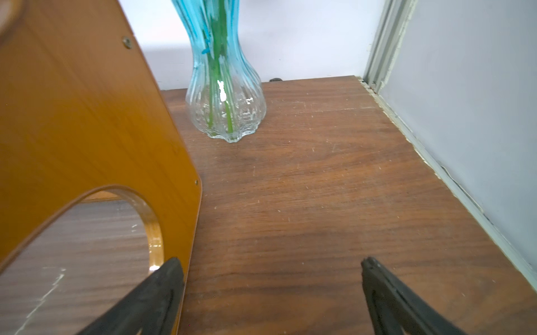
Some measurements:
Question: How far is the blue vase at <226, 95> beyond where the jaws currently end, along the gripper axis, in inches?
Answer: That'd be 7.4 inches.

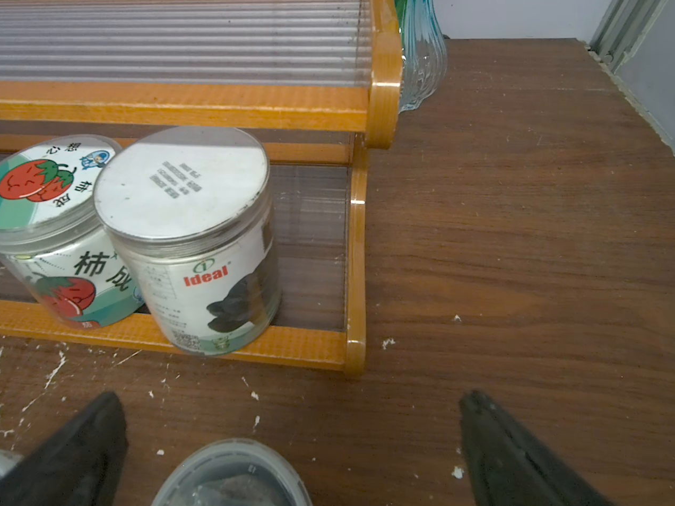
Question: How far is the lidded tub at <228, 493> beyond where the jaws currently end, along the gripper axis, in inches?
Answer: That'd be 0.8 inches.

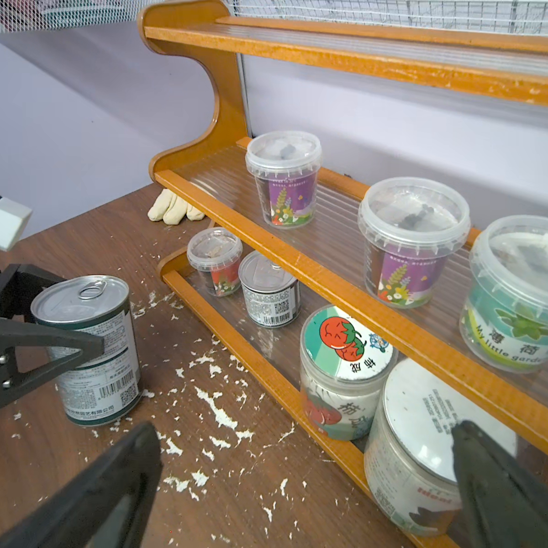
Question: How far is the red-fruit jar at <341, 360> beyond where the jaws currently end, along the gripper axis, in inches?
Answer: That'd be 5.0 inches.

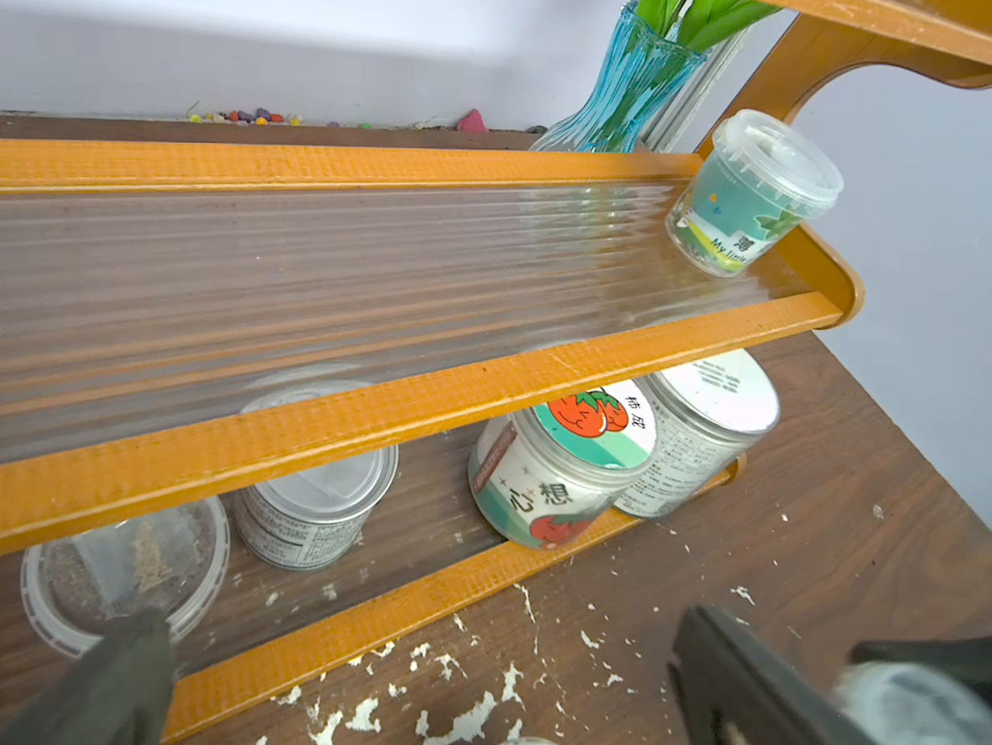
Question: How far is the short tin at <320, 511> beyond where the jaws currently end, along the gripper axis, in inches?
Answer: That'd be 4.8 inches.

